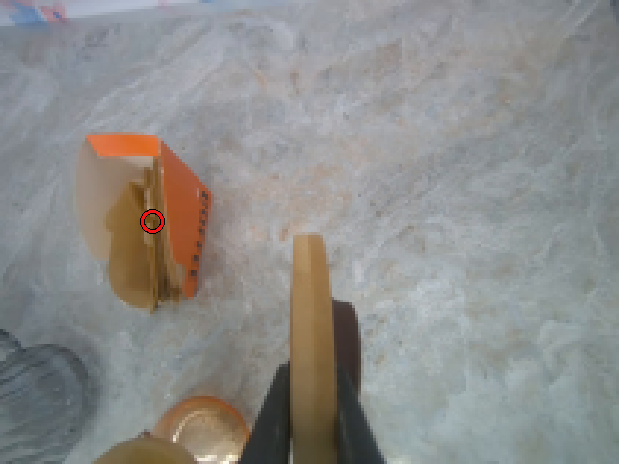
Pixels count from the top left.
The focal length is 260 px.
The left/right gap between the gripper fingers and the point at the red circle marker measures 12.2 centimetres to the left.
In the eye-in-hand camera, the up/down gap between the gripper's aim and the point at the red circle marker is 0.3 centimetres up.
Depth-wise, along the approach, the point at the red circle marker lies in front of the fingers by 12.5 centimetres.
